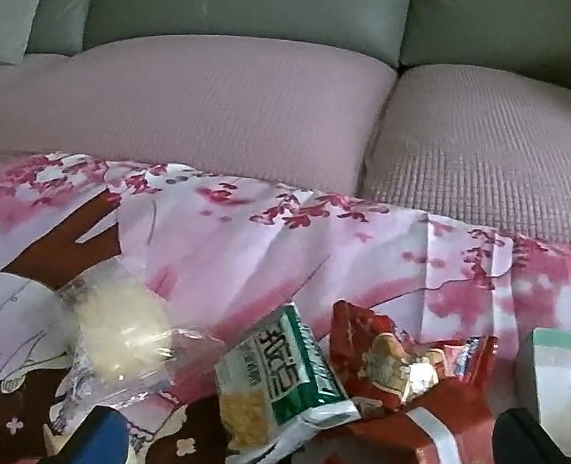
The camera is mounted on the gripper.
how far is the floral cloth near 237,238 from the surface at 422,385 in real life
Just about 17.2 centimetres.

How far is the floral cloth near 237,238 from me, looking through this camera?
Maybe 30.5 centimetres.

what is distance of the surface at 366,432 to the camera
15.2 centimetres from the camera.

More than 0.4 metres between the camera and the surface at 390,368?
no

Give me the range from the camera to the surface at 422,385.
Approximately 17.3 centimetres.

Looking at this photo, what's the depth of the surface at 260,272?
28.3 centimetres, roughly.

